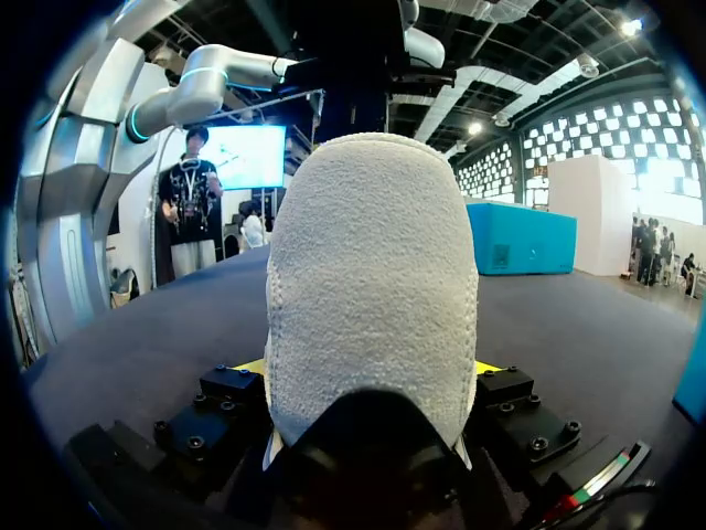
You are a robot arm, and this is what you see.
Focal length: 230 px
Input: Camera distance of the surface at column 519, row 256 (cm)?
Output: 40.6 centimeters
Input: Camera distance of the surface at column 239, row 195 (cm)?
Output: 384.6 centimeters
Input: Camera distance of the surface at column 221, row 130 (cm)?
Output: 157.3 centimeters
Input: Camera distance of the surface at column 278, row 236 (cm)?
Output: 6.6 centimeters
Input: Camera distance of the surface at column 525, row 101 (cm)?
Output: 339.3 centimeters
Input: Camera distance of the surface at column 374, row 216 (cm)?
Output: 6.2 centimeters
